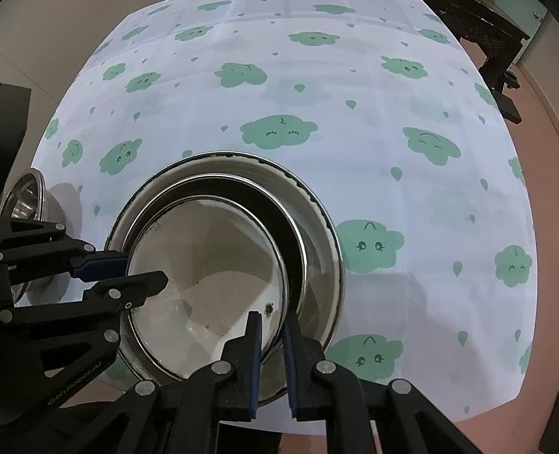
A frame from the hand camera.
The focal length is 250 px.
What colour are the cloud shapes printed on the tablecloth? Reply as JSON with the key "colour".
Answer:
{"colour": "green"}
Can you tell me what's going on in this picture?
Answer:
A black robotic gripper is at a stack of nested round dishes on a white table covering printed with green clouds and drops.
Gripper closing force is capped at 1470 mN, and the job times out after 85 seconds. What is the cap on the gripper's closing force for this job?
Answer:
The gripper's closing force is capped at 1470 mN.
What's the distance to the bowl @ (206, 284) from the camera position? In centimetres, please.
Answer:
17.0 centimeters
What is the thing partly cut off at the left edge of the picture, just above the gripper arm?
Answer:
A metallic cup or bowl
